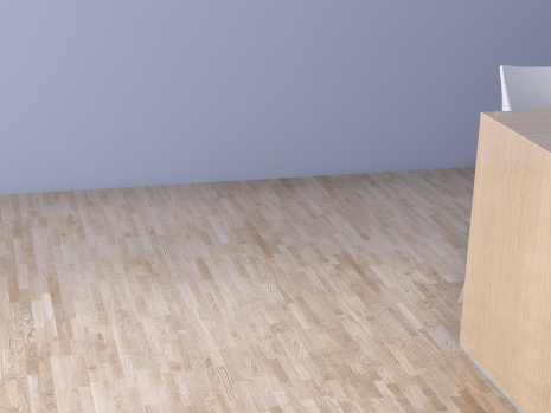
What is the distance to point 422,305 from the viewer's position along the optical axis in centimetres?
339

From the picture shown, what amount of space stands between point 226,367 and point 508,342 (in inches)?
31.4

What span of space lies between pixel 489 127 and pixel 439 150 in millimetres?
1977

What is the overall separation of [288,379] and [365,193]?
1.69 m

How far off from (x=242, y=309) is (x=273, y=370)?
43cm

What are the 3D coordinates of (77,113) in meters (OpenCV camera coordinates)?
(-0.79, -0.37, 4.34)

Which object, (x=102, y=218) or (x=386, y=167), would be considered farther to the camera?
(x=386, y=167)

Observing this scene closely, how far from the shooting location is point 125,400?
2.80m

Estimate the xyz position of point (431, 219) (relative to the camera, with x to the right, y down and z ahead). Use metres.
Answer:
(0.62, 0.05, 4.18)

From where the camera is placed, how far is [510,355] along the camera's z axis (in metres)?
2.79

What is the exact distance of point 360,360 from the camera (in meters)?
3.03

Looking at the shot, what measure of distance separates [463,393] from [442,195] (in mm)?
1723

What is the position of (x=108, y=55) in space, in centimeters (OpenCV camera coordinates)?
(-66, -60, 430)

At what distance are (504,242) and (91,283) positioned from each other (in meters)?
1.44

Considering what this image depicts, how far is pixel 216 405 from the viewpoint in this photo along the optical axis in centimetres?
278

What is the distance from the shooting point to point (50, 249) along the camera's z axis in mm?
3815

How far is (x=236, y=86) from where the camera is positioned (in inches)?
176

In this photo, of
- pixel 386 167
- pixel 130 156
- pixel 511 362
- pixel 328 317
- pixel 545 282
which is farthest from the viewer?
pixel 386 167

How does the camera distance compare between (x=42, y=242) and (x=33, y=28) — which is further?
(x=33, y=28)

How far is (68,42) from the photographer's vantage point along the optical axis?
167 inches

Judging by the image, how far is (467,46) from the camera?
4.67m

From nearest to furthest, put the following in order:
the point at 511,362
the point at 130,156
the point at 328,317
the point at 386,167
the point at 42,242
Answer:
1. the point at 511,362
2. the point at 328,317
3. the point at 42,242
4. the point at 130,156
5. the point at 386,167

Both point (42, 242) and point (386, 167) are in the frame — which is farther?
point (386, 167)
